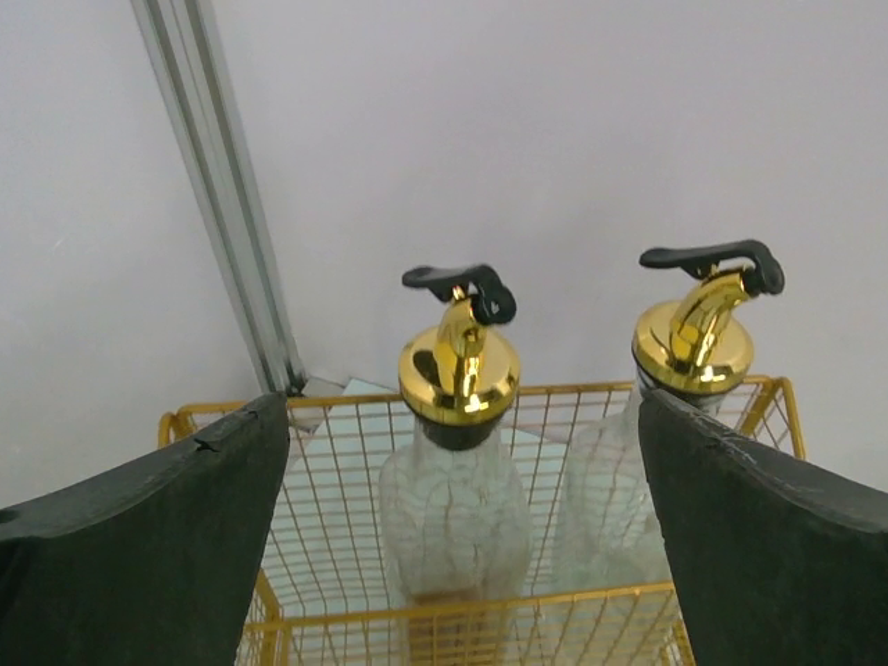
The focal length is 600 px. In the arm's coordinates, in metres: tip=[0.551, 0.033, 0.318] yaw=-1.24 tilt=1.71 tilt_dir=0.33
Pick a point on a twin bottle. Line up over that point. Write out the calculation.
Twin bottle: pixel (454, 509)
Going straight down, the gripper lands at: (458, 581)
Offset right in the picture ≈ -0.001 m
Offset up in the picture ≈ 0.011 m
Picture right, in the arm's axes = (cos(yaw), sin(yaw)) = (cos(-1.24), sin(-1.24)) = (0.325, -0.946)
Picture up, in the arm's axes = (-sin(yaw), cos(yaw)) = (0.946, 0.325)
Move = offset right × picture right + offset up × picture up = -0.001 × (0.325, -0.946) + 0.011 × (0.946, 0.325) = (0.010, 0.005) m
Target = tip + move = (0.551, 0.033) + (0.010, 0.005) = (0.561, 0.038) m
Length of the move = √(0.010² + 0.005²) = 0.011 m
Lined up before the move (within 0.02 m)? 0.011 < 0.02, so yes
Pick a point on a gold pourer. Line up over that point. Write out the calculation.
Gold pourer: pixel (691, 343)
Going straight down, the gripper lands at: (458, 581)
Offset right in the picture ≈ 0.067 m
Offset up in the picture ≈ 0.029 m
Picture right, in the arm's axes = (cos(yaw), sin(yaw)) = (cos(-1.24), sin(-1.24)) = (0.325, -0.946)
Picture up, in the arm's axes = (-sin(yaw), cos(yaw)) = (0.946, 0.325)
Move = offset right × picture right + offset up × picture up = 0.067 × (0.325, -0.946) + 0.029 × (0.946, 0.325) = (0.049, -0.054) m
Target = tip + move = (0.551, 0.033) + (0.049, -0.054) = (0.600, -0.021) m
Length of the move = √(0.049² + (-0.054)²) = 0.073 m
Lined up before the move (within 0.02 m)? 0.073 ≥ 0.02, so no
